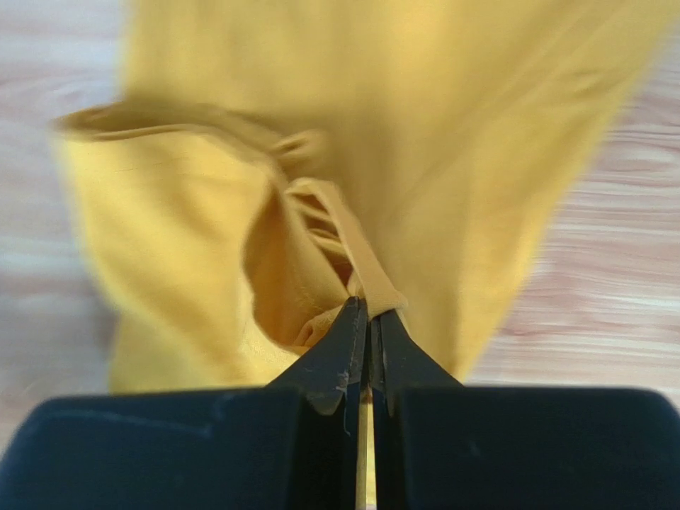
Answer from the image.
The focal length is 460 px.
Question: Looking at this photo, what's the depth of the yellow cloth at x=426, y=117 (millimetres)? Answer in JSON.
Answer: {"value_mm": 213}

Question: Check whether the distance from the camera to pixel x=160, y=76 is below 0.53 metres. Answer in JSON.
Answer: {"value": true}

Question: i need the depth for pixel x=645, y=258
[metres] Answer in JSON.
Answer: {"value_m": 0.239}

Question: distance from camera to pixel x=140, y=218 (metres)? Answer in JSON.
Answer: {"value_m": 0.239}

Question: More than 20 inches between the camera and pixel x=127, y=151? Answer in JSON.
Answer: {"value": false}

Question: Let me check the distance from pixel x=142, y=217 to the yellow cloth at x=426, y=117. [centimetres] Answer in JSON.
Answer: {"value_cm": 15.0}

